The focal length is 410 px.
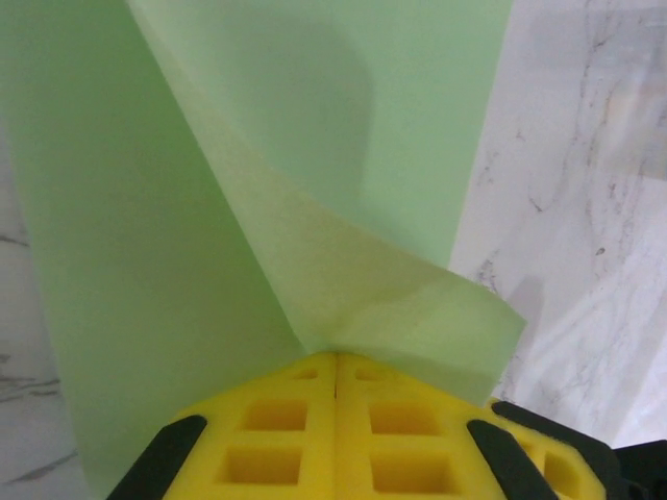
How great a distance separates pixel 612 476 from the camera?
117 mm

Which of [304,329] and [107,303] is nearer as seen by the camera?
[107,303]

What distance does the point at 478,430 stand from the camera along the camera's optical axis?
0.198ft

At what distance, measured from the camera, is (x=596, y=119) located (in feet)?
0.572

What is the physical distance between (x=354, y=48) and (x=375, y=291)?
5.5 cm

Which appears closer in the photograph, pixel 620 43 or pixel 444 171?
pixel 444 171

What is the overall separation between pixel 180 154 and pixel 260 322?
1.45 inches

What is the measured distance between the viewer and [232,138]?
0.219ft

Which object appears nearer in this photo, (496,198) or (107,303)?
(107,303)

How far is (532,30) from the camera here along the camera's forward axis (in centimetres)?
11.8

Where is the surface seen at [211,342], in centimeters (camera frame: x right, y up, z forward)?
(-2.3, -1.8, 7.7)

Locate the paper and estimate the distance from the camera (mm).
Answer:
(313, 156), 80 mm

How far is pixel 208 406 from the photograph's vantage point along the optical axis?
0.067 meters

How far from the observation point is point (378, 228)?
0.100 m

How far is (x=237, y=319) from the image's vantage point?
7.9cm

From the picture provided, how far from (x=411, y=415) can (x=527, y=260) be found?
0.125m

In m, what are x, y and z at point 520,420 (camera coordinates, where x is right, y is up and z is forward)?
(0.058, -0.053, 0.124)

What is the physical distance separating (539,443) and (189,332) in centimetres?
10.7
